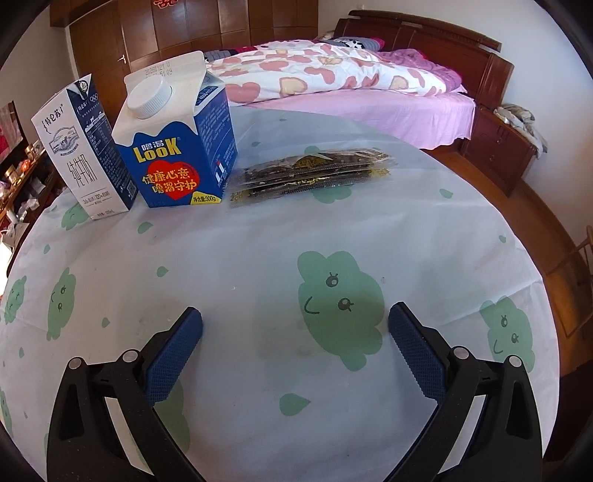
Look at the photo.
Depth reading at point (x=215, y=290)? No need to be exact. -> ~120 mm
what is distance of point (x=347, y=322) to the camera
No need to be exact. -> ~107 mm
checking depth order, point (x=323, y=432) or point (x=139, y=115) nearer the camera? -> point (x=323, y=432)
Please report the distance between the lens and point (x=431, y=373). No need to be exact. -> ~61 mm
